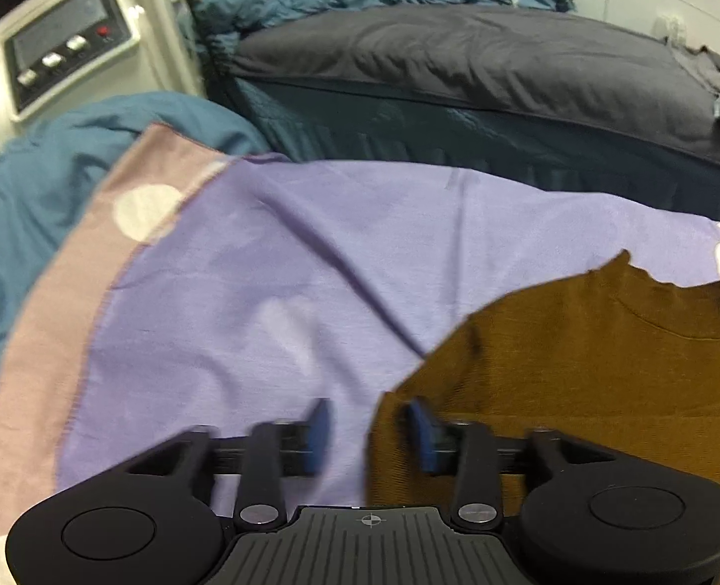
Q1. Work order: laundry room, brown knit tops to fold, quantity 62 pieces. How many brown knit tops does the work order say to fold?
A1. The work order says to fold 62 pieces.

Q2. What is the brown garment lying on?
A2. It is lying on a purple cloth with a pinkish border.

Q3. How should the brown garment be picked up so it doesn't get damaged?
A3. Pinch a fold gently and lift slowly.

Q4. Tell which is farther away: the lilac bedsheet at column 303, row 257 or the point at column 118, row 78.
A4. point at column 118, row 78

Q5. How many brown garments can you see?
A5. There is one brown garment.

